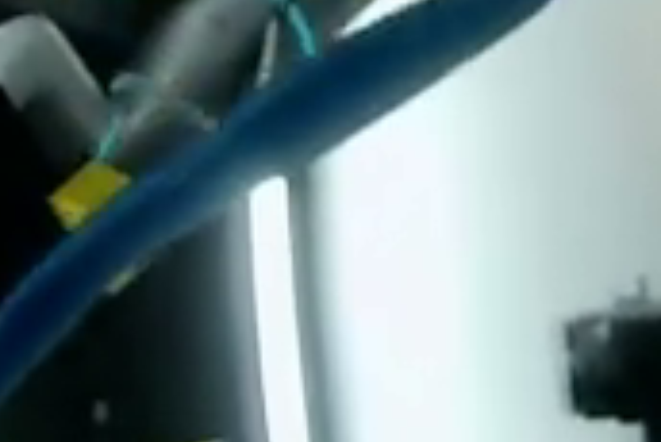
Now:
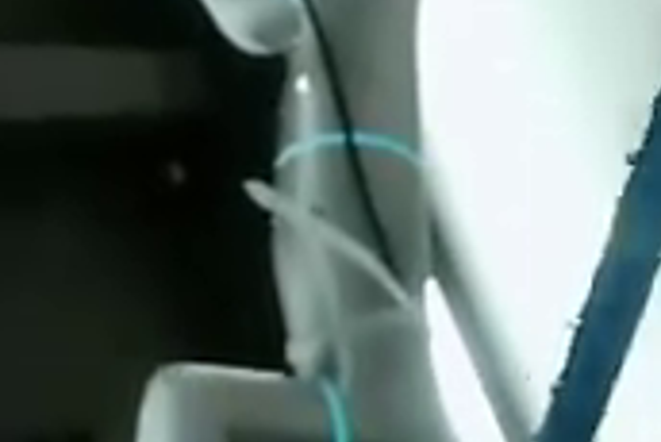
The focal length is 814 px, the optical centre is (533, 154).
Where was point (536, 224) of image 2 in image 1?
[399, 261]
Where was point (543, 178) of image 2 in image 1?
[423, 217]
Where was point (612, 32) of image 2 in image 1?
[533, 102]
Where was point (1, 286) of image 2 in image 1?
out of view
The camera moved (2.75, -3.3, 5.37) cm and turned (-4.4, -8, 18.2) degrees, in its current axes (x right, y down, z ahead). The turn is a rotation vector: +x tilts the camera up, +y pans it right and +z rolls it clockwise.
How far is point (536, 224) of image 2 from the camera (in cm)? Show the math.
In image 1: (399, 261)
Lens distortion: small
Corrected for the turn = (399, 261) rotated by (4.4, 8, -18.2) degrees = (542, 216)
Parallax in y = 216 - 224 = -8 px, too small to triangulate
Depth by eye: about 327.1 cm
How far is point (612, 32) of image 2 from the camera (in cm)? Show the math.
In image 1: (533, 102)
Lens distortion: small
Corrected for the turn = (533, 102) rotated by (4.4, 8, -18.2) degrees = (619, 24)
Parallax in y = 24 - 32 = -8 px, too small to triangulate
Depth by eye: about 309.5 cm
